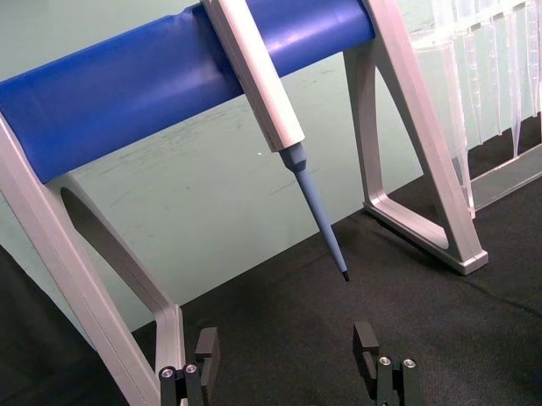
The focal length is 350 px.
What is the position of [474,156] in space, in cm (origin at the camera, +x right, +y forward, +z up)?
(27.5, 46.2, 6.3)

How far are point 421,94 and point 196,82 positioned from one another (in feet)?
0.564

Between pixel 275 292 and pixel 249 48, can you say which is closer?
pixel 249 48

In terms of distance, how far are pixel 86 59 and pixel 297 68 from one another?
0.482 ft

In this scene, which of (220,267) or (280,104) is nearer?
(280,104)

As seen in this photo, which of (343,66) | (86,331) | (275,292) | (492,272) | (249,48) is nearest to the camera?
(249,48)

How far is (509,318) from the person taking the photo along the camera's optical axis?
25.6cm

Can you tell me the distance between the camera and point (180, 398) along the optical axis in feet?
0.457

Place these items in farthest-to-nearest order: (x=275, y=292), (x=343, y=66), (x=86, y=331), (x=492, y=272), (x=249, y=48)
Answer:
1. (x=343, y=66)
2. (x=275, y=292)
3. (x=492, y=272)
4. (x=86, y=331)
5. (x=249, y=48)

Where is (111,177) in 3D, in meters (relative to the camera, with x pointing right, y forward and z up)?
(-0.288, 0.624, 0.046)

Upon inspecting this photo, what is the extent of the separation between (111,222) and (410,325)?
1.819 feet

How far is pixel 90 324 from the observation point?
0.797ft

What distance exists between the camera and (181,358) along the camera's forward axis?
13.39 inches

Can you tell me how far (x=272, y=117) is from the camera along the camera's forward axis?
22.6cm

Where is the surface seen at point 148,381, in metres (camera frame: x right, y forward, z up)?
(-0.091, 0.256, -0.132)

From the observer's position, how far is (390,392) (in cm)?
13.3

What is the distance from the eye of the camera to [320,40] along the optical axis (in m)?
0.249

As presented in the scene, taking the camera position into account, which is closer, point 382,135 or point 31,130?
point 31,130

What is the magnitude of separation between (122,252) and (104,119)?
14.4cm

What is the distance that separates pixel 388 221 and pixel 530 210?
0.450 ft

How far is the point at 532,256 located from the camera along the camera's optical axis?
29.7 centimetres

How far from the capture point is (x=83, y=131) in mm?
236

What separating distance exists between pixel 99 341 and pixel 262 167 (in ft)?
1.690
